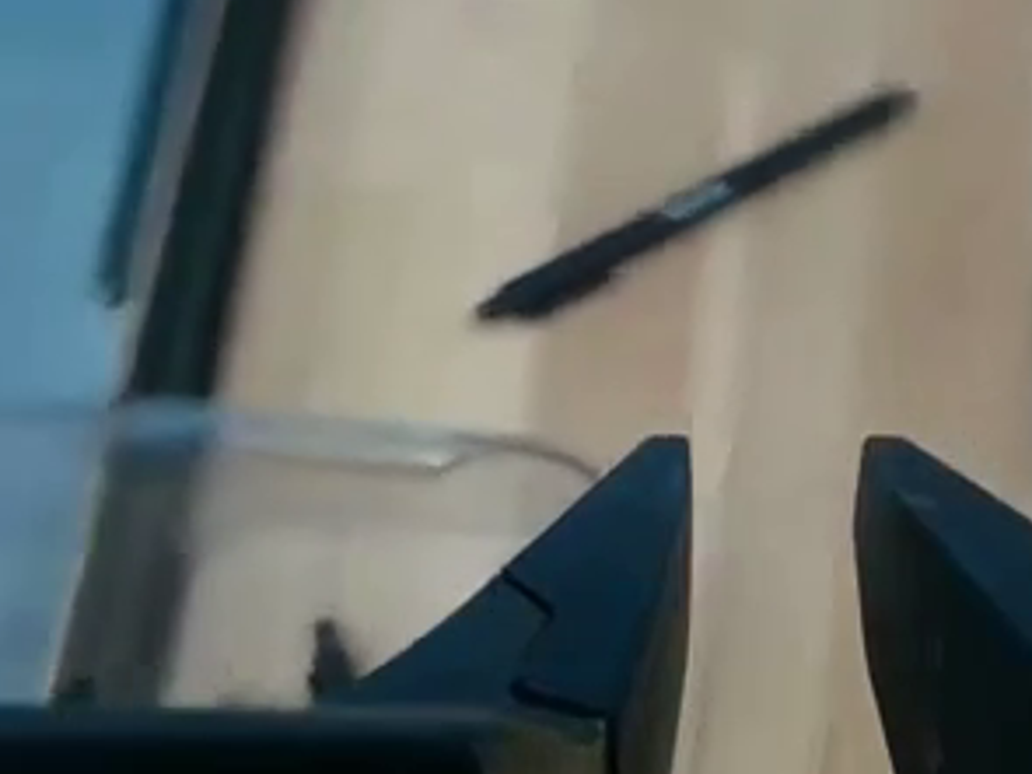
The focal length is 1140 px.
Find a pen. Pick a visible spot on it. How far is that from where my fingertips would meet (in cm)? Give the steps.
Where the fingertips would meet: pixel (780, 499), depth: about 11.0 cm
Pen: pixel (701, 211), depth: about 34.5 cm
Forward = object depth - fingertip depth = 34.5 - 11.0 = 23.5 cm
Right of the fingertips: about -0.2 cm
Down from the fingertips: about -4.6 cm
Distance = sqrt(forward^2 + right^2 + down^2) = sqrt(23.5^2 + (-0.2)^2 + (-4.6)^2) = 23.9 cm
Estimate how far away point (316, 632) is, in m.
0.324
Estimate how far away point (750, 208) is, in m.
0.346
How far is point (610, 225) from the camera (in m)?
0.351
